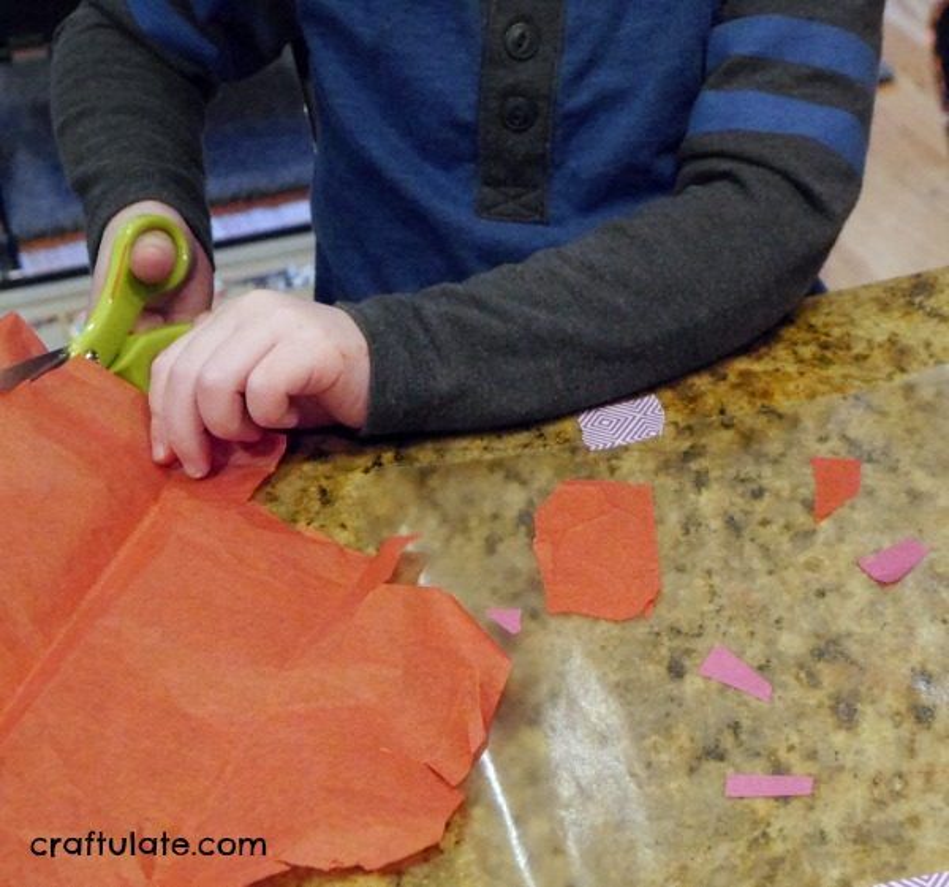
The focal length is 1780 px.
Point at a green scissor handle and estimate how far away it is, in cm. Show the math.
Position in the image: (130, 305)
Opposite edges: (113, 370), (160, 215)
Apparent size = √((160 - 113)² + (370 - 215)²) = 162 px
Physical size ≈ 6.6 cm
Distance from the camera = focal length × physical size / apparent size = 1780 × 6.6 / 162 = 72.5 cm
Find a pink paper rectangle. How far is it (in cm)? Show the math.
Position in the image: (767, 786)
Opposite edges: (725, 786), (813, 786)
Apparent size = 813 - 725 = 88 px
Physical size ≈ 2.9 cm
Distance from the camera = focal length × physical size / apparent size = 1780 × 2.9 / 88 = 58.7 cm
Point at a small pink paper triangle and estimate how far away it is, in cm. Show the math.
Position in the image: (734, 674)
Opposite edges: (706, 656), (771, 694)
Apparent size = √((771 - 706)² + (694 - 656)²) = 75 px
Physical size ≈ 2.6 cm
Distance from the camera = focal length × physical size / apparent size = 1780 × 2.6 / 75 = 61.7 cm
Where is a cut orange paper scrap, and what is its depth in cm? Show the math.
Position in the image: (598, 549)
Opposite edges: (584, 481), (612, 619)
Apparent size = √((612 - 584)² + (619 - 481)²) = 141 px
Physical size ≈ 5.2 cm
Distance from the camera = focal length × physical size / apparent size = 1780 × 5.2 / 141 = 65.6 cm
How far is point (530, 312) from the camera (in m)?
0.708
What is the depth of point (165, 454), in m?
0.685
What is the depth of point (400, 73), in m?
0.813
